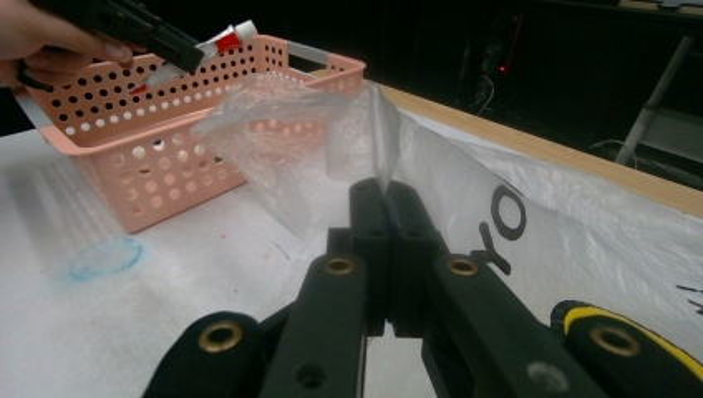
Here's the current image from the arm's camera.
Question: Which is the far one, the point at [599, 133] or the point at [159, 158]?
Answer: point at [599, 133]

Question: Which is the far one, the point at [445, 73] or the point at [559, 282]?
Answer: point at [445, 73]

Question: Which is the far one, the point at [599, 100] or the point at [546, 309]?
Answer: point at [599, 100]

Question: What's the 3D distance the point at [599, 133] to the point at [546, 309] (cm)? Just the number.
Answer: 162

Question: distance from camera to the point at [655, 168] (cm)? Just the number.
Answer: 141

